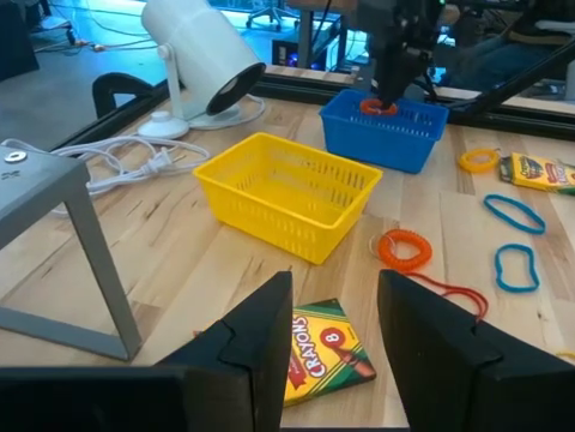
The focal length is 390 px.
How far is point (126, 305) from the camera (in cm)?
24.8
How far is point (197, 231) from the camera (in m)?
0.385
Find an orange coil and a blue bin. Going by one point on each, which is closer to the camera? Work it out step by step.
Orange coil: pixel (395, 235), depth ≈ 39.0 cm
Blue bin: pixel (388, 142), depth ≈ 48.4 cm
Compare the depths: 39.0 < 48.4
Closer to the camera: orange coil
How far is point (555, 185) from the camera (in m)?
0.474
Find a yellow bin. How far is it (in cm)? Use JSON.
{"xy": [286, 191], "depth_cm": 44.4}
